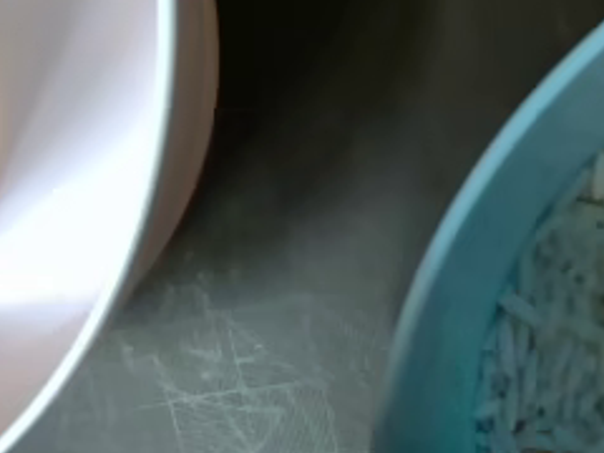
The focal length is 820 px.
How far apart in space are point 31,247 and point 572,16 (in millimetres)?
90

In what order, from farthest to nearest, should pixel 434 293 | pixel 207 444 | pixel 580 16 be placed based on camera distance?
pixel 207 444
pixel 580 16
pixel 434 293

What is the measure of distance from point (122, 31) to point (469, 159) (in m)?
0.056

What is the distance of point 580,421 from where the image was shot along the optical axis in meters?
0.102

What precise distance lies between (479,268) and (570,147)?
18 millimetres

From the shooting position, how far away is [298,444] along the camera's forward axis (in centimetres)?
13.1

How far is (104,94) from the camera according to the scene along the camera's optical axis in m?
0.129

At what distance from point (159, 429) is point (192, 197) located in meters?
0.039

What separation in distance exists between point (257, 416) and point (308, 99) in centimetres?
5.1

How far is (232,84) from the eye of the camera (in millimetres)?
127

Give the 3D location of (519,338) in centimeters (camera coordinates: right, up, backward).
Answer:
(2.8, -1.4, -10.2)

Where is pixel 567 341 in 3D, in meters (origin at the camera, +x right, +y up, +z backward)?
(0.034, -0.015, -0.102)

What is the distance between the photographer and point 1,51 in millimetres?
134

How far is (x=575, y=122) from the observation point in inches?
3.62

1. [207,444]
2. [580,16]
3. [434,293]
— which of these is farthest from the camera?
[207,444]

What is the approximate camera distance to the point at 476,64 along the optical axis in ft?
0.387

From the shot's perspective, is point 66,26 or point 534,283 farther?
point 66,26

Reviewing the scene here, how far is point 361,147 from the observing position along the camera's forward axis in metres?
0.123

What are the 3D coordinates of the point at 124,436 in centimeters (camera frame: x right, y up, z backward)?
(-2.9, -3.5, -13.8)

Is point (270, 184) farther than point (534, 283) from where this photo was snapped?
Yes

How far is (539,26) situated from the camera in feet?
0.378

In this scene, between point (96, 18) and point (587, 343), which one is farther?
point (96, 18)
